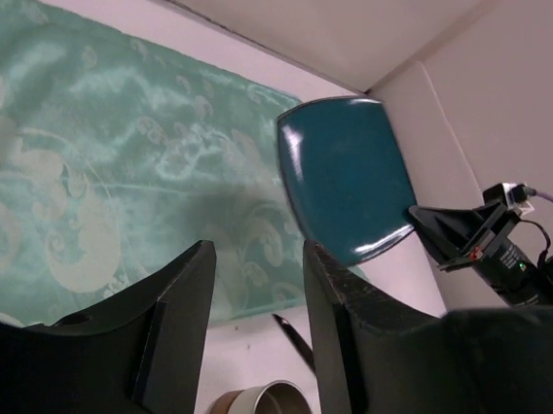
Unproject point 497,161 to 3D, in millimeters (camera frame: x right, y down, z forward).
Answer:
(474, -97, 819)

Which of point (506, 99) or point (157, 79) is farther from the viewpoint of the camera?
point (506, 99)

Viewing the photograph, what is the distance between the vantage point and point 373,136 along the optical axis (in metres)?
0.448

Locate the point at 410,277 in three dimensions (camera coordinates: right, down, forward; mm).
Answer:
(271, 143, 774)

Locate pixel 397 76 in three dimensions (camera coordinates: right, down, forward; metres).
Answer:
(0.315, -0.341, 0.990)

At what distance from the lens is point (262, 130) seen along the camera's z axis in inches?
24.13

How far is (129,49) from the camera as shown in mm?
472

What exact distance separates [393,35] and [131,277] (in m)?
0.770

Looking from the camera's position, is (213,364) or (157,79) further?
(157,79)

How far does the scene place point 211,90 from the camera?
0.553 m

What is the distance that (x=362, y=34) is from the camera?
2.674 ft

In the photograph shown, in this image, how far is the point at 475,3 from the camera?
818mm

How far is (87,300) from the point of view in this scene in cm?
33.1

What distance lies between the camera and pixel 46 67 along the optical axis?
39.1cm

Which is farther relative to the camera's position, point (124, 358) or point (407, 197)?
point (407, 197)

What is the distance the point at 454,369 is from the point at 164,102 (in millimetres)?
496

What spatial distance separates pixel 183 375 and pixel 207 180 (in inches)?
15.86

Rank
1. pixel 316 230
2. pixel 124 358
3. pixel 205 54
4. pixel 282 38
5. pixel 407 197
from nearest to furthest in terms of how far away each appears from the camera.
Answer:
pixel 124 358 < pixel 316 230 < pixel 407 197 < pixel 205 54 < pixel 282 38

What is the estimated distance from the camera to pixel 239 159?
540 mm

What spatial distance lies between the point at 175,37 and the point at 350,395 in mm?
598

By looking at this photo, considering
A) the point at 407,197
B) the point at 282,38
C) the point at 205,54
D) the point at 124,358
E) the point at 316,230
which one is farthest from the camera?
the point at 282,38

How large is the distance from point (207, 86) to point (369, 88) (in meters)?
0.617

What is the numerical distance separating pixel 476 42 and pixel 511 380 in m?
1.009
